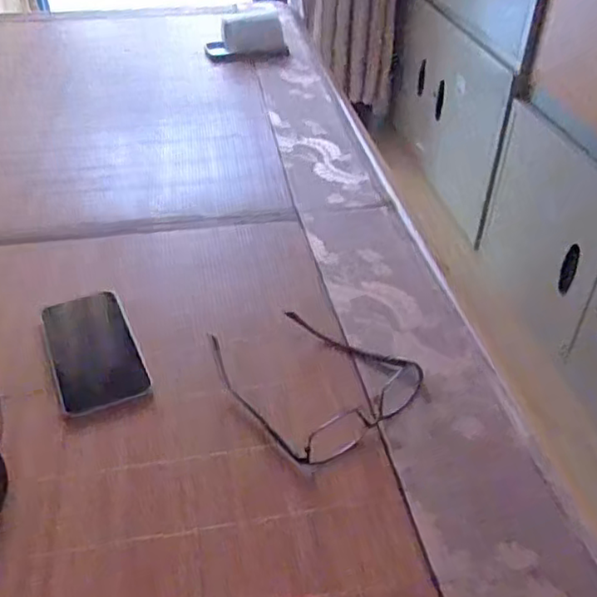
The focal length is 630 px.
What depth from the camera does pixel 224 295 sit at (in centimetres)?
61.1

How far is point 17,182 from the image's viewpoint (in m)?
0.814

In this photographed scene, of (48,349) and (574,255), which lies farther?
(574,255)

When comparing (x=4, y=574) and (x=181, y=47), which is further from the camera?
(x=181, y=47)

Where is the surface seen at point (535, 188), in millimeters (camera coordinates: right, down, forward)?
(475, -221, 1274)

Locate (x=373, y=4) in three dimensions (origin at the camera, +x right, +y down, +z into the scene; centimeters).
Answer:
(22.4, -87.4, 188.8)

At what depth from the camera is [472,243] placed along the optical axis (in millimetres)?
1522

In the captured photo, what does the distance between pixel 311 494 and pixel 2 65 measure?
1.039m

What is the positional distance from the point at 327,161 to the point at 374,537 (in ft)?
1.812

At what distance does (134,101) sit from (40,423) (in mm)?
692

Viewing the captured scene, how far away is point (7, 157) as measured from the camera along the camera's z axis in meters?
0.869

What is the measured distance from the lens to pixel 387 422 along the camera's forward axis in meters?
0.495

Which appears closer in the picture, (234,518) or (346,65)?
(234,518)

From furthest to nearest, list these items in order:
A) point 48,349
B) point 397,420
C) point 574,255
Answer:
1. point 574,255
2. point 48,349
3. point 397,420

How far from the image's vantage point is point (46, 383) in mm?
530

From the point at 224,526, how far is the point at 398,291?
300mm

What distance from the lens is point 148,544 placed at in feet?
1.367

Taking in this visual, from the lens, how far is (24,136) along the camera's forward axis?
0.922 m

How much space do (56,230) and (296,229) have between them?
10.44 inches

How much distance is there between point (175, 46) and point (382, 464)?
3.345ft

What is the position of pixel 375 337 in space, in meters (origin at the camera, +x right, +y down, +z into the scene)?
(0.070, 0.036, 0.575)

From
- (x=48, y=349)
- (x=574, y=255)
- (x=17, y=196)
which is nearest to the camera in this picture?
(x=48, y=349)

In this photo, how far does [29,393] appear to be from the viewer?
51.9cm
